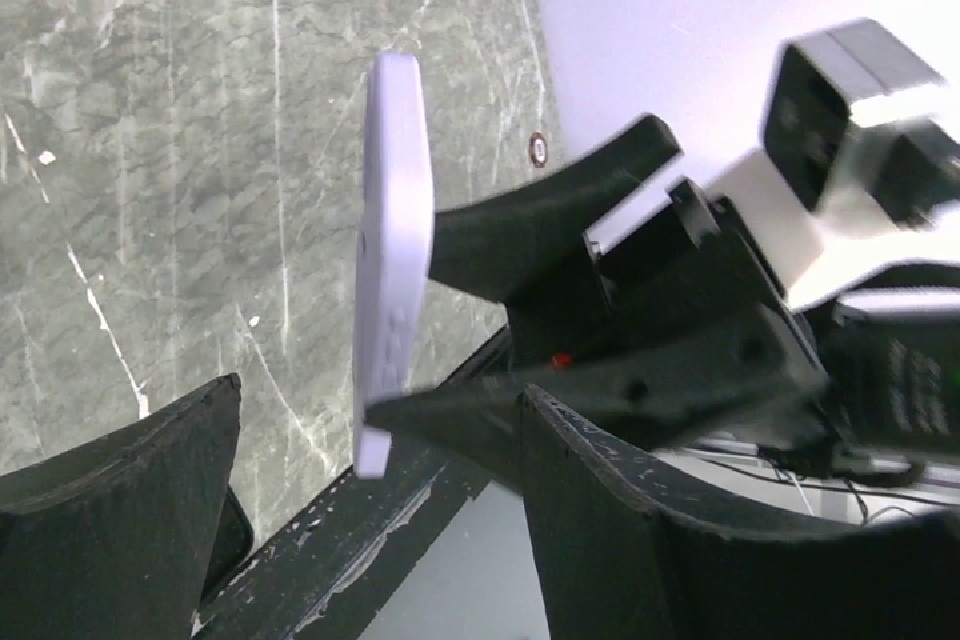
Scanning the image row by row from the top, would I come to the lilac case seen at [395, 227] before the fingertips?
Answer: Yes.
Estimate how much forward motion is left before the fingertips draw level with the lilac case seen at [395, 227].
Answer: 1.2 centimetres.
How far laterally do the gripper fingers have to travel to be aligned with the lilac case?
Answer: 0.5 centimetres right.
